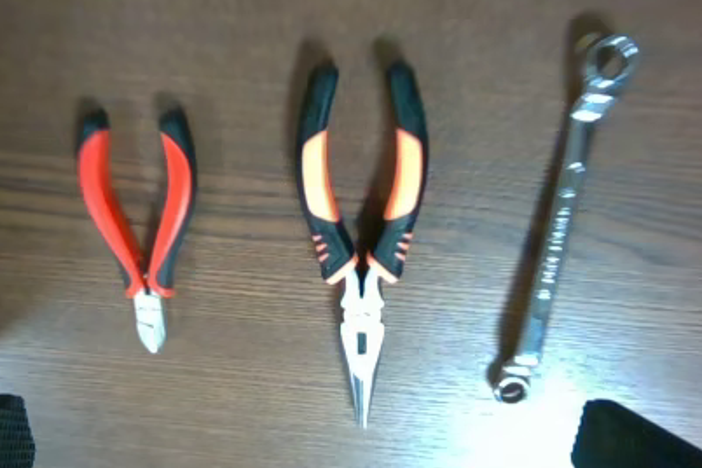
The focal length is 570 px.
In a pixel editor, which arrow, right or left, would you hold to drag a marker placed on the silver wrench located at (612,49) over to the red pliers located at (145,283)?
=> left
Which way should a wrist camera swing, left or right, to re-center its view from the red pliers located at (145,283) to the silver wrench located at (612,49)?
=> right
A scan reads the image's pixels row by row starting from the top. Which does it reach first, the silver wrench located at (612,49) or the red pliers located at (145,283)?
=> the silver wrench
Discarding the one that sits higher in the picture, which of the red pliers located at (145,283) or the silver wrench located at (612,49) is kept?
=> the red pliers
